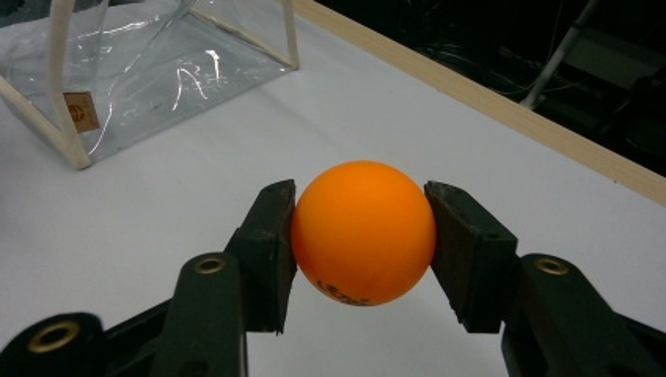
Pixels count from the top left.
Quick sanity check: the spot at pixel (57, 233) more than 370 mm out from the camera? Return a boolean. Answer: false
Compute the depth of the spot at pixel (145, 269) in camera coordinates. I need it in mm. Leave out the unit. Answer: 225
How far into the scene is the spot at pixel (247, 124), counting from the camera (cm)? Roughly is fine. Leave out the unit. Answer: 33
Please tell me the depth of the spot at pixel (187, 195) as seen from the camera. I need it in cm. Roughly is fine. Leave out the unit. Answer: 27
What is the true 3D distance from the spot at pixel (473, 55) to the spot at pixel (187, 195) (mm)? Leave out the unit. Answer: 1795
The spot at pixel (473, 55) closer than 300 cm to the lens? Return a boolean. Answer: true
